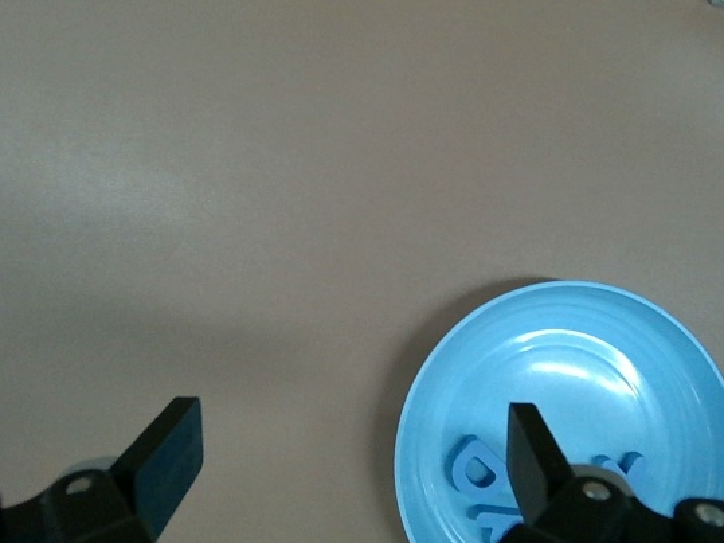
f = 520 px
The Euclidean distance from the gripper fingertips to the blue plate located at (633, 398) is 21.8 cm.
